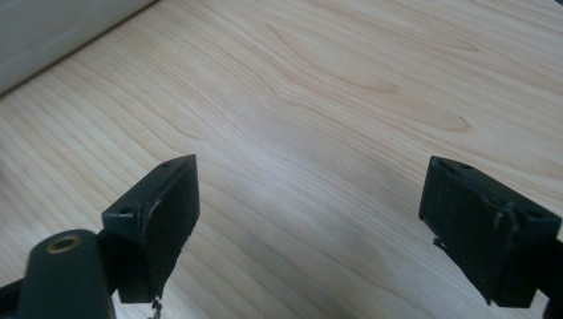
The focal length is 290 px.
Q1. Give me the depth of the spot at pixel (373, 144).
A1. 14.9 cm

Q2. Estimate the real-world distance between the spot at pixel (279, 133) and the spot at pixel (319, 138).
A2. 2.1 cm

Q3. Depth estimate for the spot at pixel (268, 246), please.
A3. 12.4 cm

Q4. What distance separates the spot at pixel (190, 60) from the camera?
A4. 18.4 cm

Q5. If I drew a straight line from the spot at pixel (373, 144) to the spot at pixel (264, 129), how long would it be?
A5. 5.7 cm

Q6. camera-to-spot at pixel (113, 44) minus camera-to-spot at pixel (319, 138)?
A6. 4.2 cm

